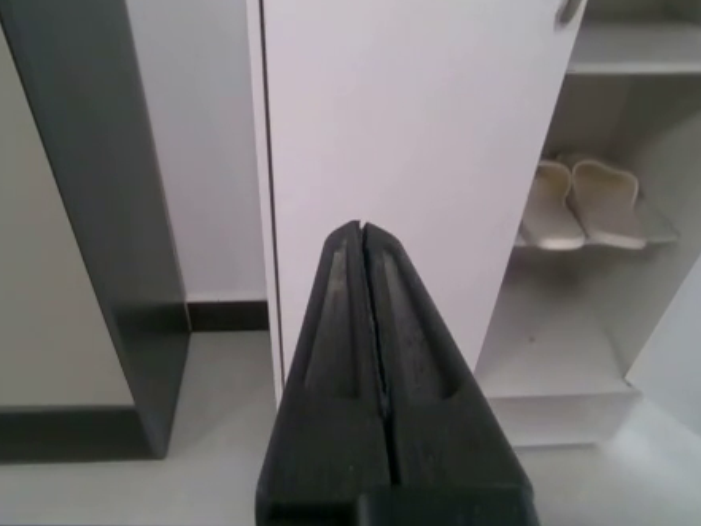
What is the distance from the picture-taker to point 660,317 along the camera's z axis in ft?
2.072

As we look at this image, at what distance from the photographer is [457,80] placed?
0.403 metres

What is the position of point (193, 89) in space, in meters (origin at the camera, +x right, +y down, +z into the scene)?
(-0.199, -0.218, 0.640)

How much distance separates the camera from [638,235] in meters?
0.582

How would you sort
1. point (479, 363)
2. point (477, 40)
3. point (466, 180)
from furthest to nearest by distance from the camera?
point (479, 363), point (466, 180), point (477, 40)

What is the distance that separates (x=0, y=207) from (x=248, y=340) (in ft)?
1.680

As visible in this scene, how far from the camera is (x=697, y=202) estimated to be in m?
0.582

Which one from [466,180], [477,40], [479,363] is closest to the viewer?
[477,40]

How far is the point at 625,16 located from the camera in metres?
0.589

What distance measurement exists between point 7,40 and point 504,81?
14.53 inches

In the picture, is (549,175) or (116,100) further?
(549,175)

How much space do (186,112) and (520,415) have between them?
23.82 inches

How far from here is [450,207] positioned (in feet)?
1.565

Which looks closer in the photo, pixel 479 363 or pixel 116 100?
pixel 116 100

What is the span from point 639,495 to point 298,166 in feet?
2.193

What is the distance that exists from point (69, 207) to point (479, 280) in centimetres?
39.7

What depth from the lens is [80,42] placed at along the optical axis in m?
0.448

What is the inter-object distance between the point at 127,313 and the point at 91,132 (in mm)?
209

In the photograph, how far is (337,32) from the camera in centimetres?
37.0

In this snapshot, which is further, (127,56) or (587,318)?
(587,318)

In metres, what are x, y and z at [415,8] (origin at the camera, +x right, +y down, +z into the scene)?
(0.046, -0.179, 0.366)

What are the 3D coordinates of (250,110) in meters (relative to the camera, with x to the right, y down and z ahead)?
(-0.130, -0.198, 0.665)

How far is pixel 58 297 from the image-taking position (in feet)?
1.643
